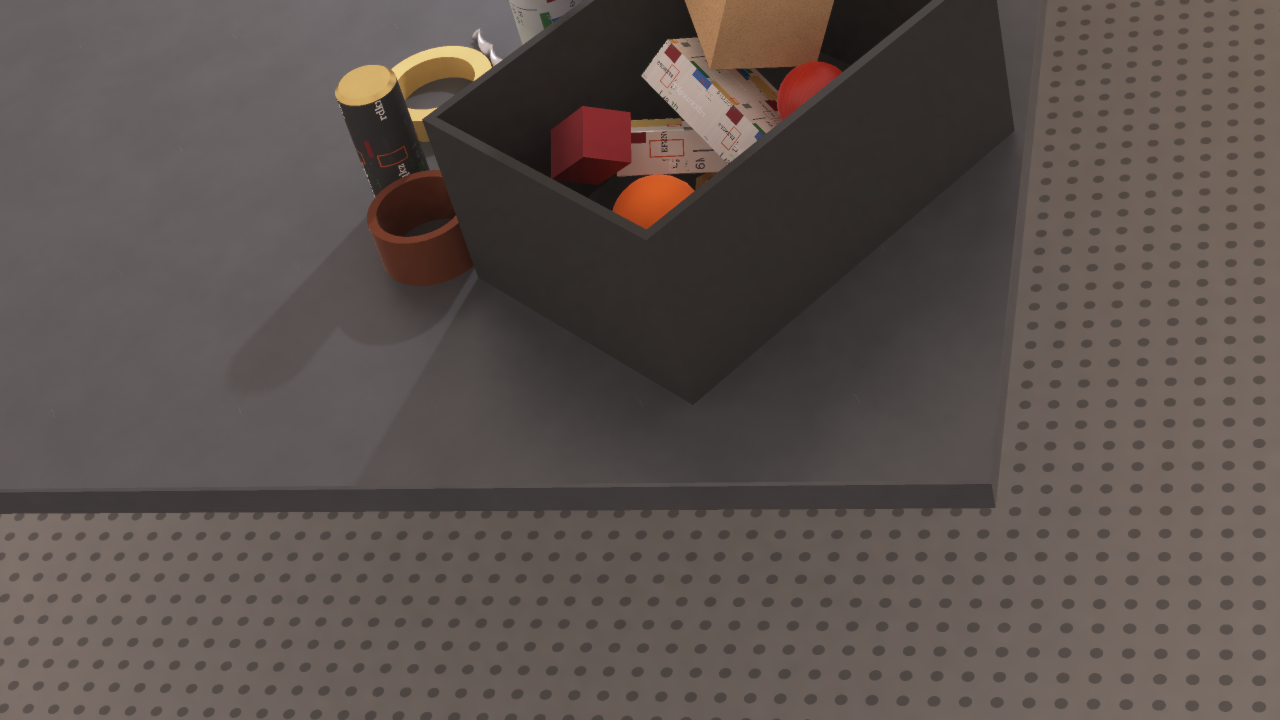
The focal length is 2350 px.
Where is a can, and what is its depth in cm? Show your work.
Position in the image: (380, 125)
Endpoints: (358, 68), (400, 177)
Size in pixels = √((400 − 358)² + (177 − 68)²) = 117 px
Actual size ≈ 9.9 cm
Distance from the camera = focal length × actual size / size in pixels = 2350 × 9.9 / 117 = 198.8 cm
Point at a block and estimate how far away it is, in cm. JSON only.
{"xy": [591, 145], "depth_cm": 185.5}
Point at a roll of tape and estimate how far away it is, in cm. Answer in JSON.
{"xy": [409, 213], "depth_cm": 201.2}
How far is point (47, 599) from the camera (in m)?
2.760
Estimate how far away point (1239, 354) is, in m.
2.631
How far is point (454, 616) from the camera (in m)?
2.604
